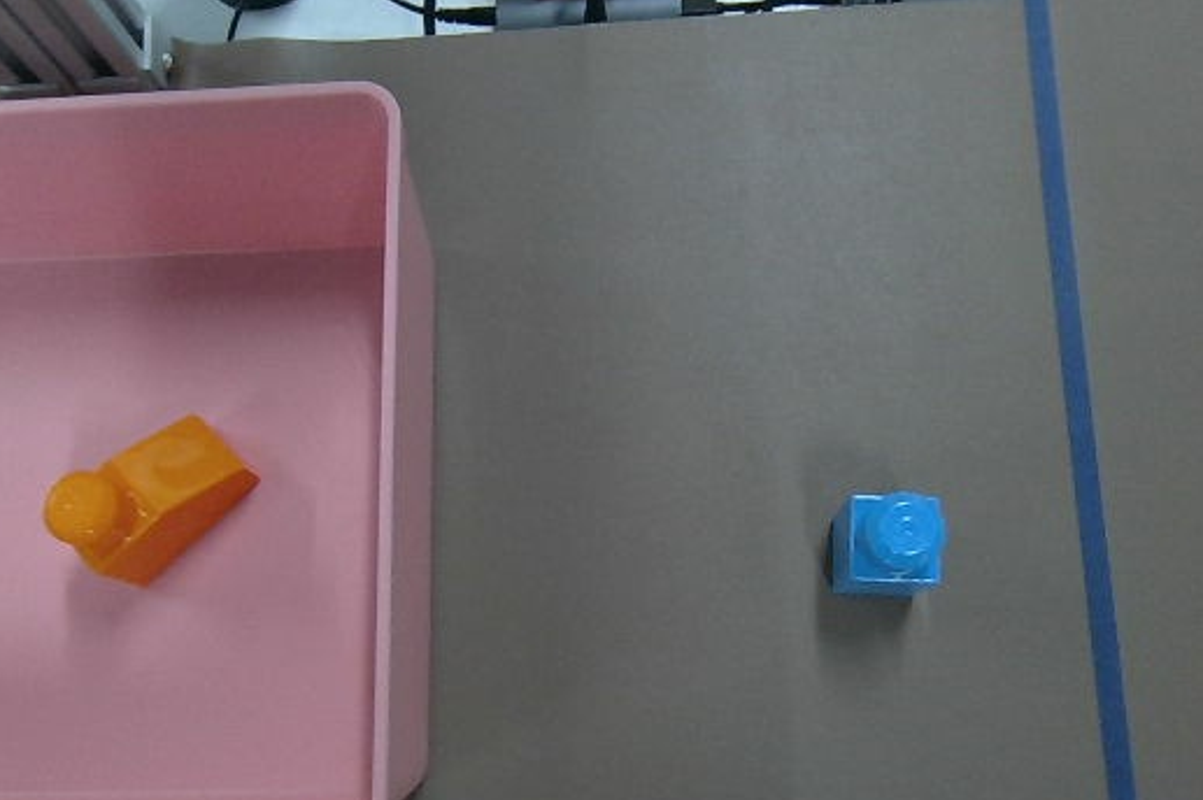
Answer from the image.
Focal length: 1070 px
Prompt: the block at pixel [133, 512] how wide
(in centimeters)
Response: 4.3

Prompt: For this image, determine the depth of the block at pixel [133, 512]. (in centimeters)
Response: 38.5

